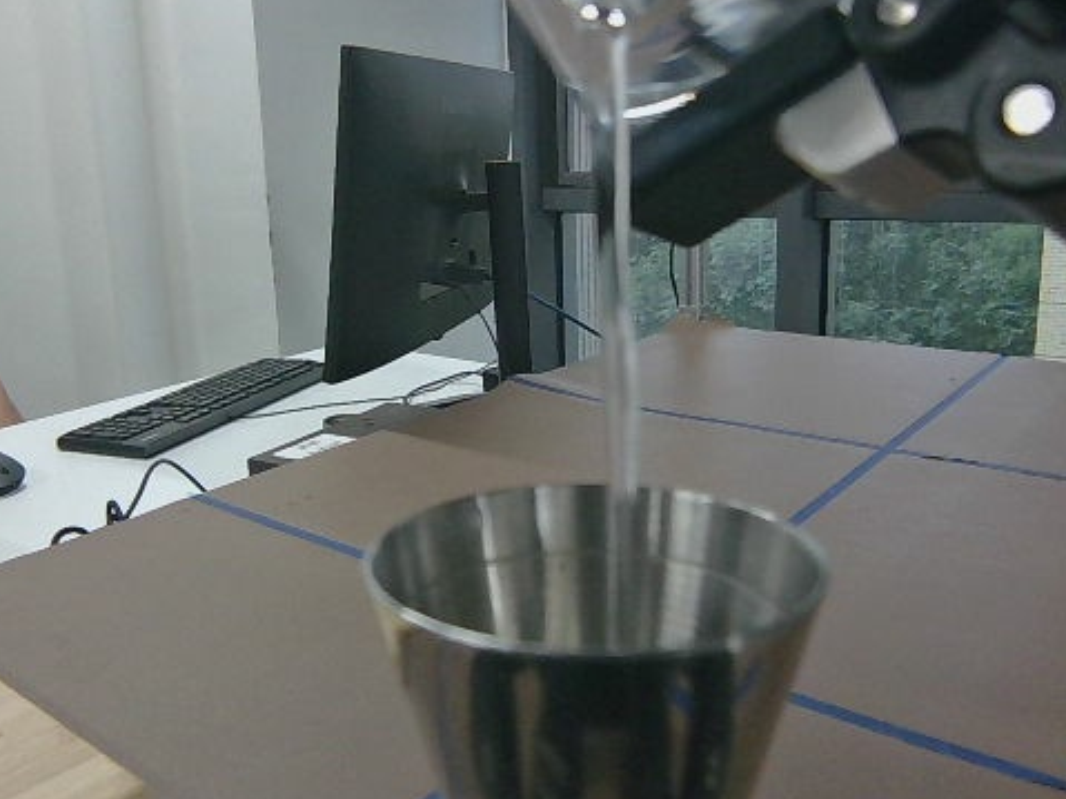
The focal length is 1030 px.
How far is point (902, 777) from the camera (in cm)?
43.9
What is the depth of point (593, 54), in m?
0.12
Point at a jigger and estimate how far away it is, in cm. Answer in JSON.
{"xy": [595, 666], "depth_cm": 12.2}
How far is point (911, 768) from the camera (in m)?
0.44
